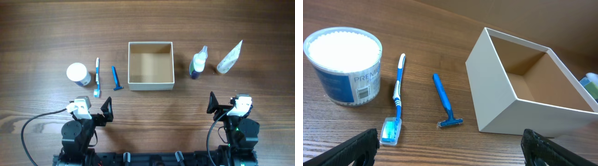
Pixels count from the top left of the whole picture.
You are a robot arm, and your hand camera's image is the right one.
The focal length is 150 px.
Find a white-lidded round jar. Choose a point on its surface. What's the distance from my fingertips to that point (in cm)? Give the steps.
Where the fingertips would meet: at (449, 136), depth ~ 9.5 cm
White-lidded round jar: at (345, 65), depth ~ 17.3 cm
Ahead = object depth - fingertip depth = 17.3 - 9.5 = 7.8 cm
Right of the fingertips ~ -12.2 cm
Down from the fingertips ~ -5.5 cm
Total distance = sqrt(ahead**2 + right**2 + down**2) = sqrt(7.8**2 + (-12.2)**2 + (-5.5)**2) = 15.5 cm
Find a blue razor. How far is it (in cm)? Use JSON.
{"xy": [443, 98], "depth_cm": 26.9}
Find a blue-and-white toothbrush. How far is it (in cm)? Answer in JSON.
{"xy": [397, 93], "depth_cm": 25.0}
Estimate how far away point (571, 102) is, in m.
0.297
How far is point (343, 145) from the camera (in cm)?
7.0
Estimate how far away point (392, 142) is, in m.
0.200
